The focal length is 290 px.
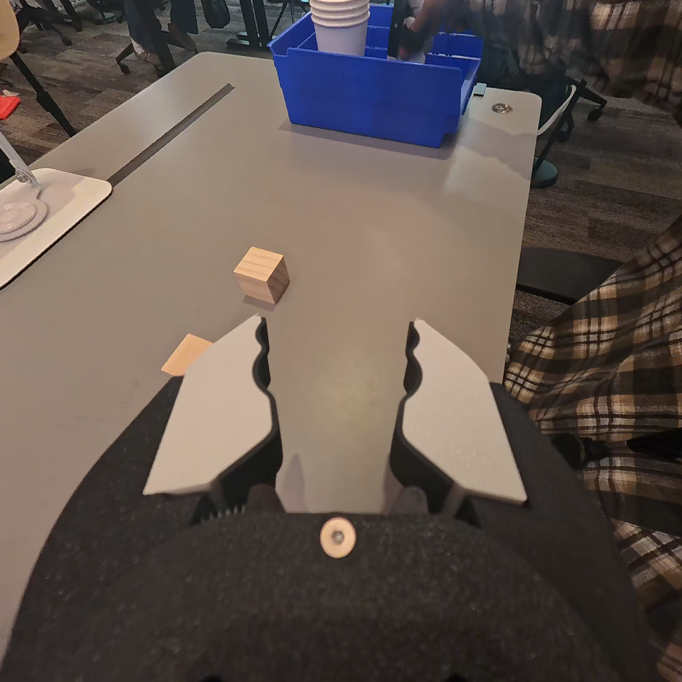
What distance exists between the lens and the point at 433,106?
15.98 inches

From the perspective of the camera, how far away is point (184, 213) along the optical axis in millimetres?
399

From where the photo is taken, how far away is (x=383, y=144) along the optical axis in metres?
0.468

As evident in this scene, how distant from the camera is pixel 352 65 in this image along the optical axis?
395 mm

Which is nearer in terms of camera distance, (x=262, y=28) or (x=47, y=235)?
(x=47, y=235)

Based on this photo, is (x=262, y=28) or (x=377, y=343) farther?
(x=262, y=28)

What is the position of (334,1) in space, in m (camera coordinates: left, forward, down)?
(0.009, 0.396, -0.470)

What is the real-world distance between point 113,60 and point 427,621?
4.147m

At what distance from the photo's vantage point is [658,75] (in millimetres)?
305

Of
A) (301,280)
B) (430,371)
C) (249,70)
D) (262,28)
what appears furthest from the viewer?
(262,28)

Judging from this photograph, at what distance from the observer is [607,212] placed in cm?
144.3

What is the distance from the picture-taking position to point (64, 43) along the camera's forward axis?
275.0 cm

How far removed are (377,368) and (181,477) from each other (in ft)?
0.751

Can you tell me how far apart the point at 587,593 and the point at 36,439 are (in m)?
0.379

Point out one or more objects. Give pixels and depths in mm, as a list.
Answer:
- grey worktop [369,221]: 381 mm
- blue plastic bin [372,96]: 420 mm

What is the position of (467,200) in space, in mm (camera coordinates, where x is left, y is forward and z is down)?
(-174, 395, -194)

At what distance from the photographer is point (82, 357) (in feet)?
0.966

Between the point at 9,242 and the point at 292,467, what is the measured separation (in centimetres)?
47.8
